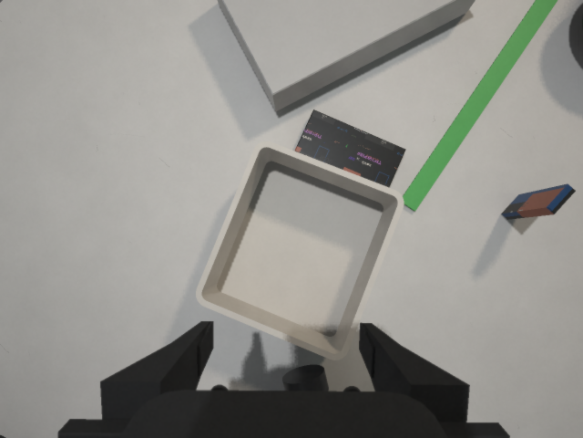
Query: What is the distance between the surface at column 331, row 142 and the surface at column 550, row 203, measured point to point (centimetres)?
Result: Roughly 15.1 cm
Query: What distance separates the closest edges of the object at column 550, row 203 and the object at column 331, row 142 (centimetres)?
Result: Roughly 8.9 cm
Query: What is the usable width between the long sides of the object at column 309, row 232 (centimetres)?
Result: Roughly 10.0 cm
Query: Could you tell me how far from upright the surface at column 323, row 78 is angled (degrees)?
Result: Roughly 0°
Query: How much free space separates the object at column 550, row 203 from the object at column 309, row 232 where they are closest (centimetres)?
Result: Roughly 8.8 cm
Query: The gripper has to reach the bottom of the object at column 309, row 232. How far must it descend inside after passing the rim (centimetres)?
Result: Roughly 4.1 cm
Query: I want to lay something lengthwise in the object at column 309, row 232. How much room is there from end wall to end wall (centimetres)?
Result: Roughly 11.1 cm
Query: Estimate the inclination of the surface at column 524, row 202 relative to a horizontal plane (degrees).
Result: Roughly 90°
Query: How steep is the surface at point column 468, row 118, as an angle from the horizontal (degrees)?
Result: Roughly 0°
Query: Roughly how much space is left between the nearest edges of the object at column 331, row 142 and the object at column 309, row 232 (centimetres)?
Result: Roughly 0.4 cm
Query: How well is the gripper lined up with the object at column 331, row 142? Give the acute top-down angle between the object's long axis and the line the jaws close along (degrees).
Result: Roughly 24°
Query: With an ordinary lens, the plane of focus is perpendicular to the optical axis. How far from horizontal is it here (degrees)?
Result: Roughly 4°
